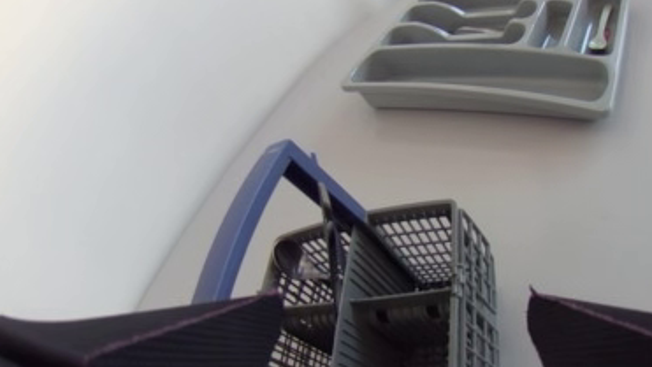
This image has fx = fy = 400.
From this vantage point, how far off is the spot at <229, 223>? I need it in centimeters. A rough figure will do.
19 centimeters
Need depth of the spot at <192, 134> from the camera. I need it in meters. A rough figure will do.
0.68 meters
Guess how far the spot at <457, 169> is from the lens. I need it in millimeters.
412 millimeters
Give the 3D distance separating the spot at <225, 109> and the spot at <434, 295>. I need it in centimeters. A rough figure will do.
59 centimeters
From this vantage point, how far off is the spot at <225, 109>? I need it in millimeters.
718 millimeters
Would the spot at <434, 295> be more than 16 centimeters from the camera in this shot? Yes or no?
yes
